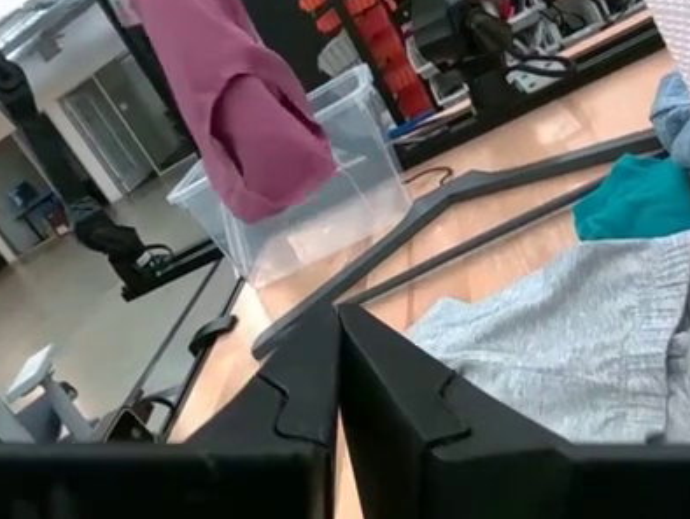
remaining TCP advance to the grey cloth at <603, 348>: 6.1 inches
gap fingertips the teal cloth at <643, 206>: 13.8 inches
sideways alignment to the grey cloth at <603, 348>: right: 6.3 inches
Hand cam up/down from the gripper's centerline for the grey cloth at <603, 348>: down
